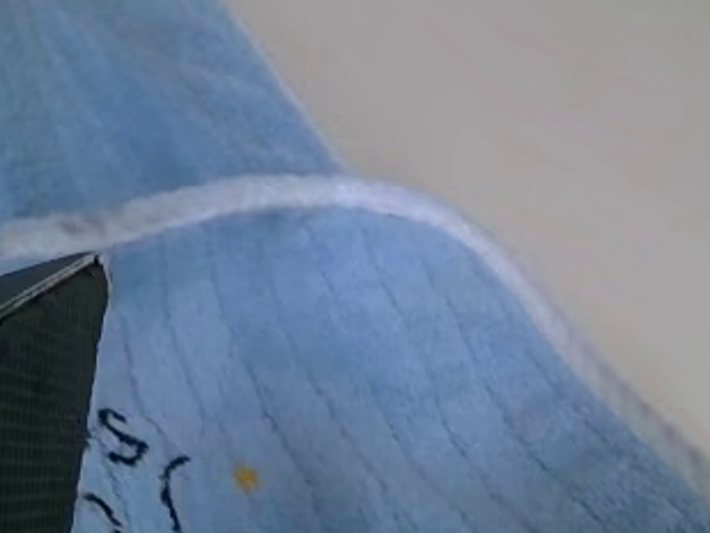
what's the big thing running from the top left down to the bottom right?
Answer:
a blue towel or blanket
Pixel (x=352, y=350) — depth?
Answer:
around 21.1 centimeters
Could you figure out which of the towel near (x=375, y=430) and pixel (x=49, y=451) is farther away?
Answer:
the towel near (x=375, y=430)
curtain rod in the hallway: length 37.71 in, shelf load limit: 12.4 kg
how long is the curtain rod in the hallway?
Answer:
37.71 in
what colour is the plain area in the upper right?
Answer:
it's a pale beige or light grey.
Tell me the distance from the viewpoint to pixel (x=508, y=394).
Answer:
around 21.1 centimeters
Between pixel (x=129, y=26) and pixel (x=19, y=320), which is at greater depth?
Answer:
pixel (x=129, y=26)
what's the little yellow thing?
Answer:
it's a small star-like mark that looks stitched on.
